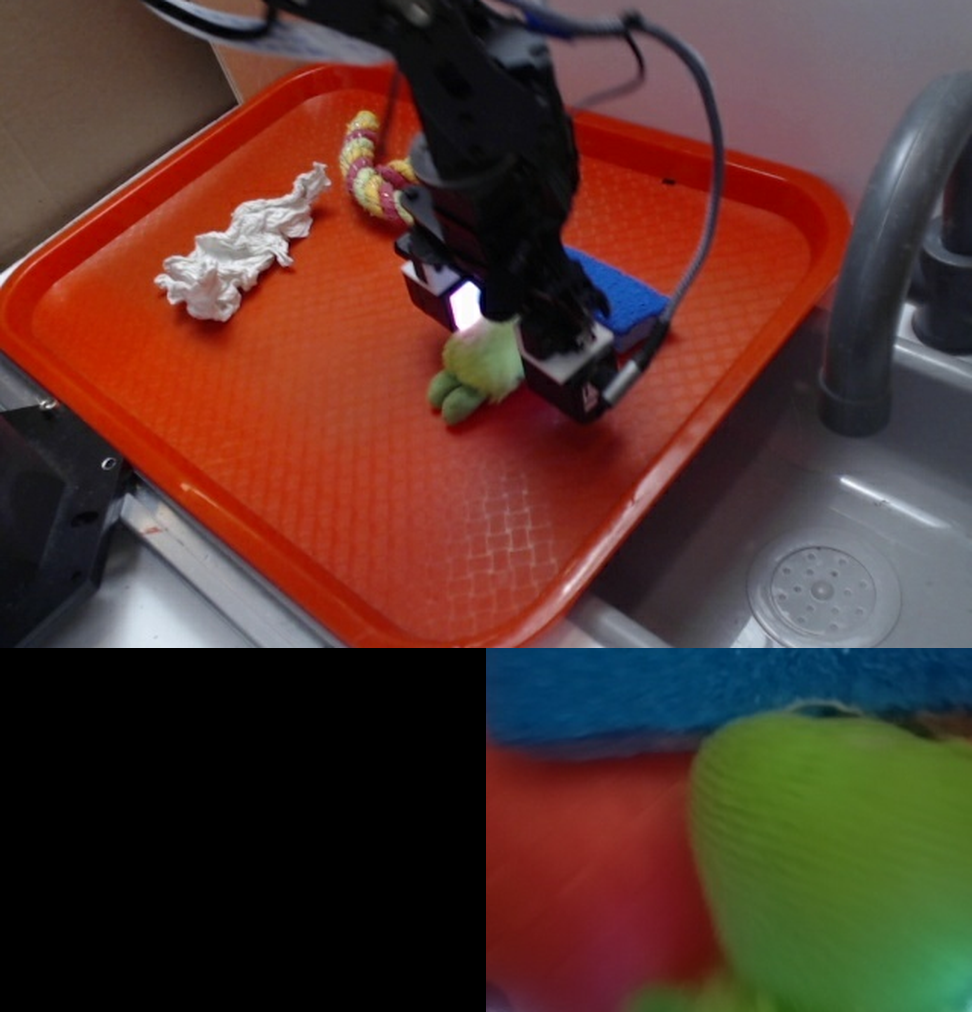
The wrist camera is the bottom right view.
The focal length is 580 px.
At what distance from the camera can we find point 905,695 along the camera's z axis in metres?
0.066

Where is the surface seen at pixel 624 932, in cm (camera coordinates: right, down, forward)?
(-1.5, 1.5, 8.4)

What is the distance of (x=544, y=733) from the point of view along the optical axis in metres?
0.067

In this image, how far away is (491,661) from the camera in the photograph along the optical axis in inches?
2.66

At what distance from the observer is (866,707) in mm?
66

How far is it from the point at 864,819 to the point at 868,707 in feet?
0.064

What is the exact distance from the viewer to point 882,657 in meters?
0.066

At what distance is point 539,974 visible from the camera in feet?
0.276

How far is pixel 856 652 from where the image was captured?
2.61 inches

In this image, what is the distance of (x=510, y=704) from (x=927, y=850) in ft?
0.162

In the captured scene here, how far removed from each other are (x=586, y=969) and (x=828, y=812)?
0.049m

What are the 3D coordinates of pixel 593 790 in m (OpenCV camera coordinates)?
(-0.020, -0.006, 0.084)

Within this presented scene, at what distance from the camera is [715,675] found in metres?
0.067

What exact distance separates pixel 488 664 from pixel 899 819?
2.00 inches

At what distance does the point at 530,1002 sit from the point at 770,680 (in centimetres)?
5.7

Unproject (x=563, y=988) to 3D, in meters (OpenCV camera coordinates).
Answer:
(-0.024, 0.023, 0.084)

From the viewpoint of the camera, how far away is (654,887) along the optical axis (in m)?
0.085

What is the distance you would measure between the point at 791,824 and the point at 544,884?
0.150 ft
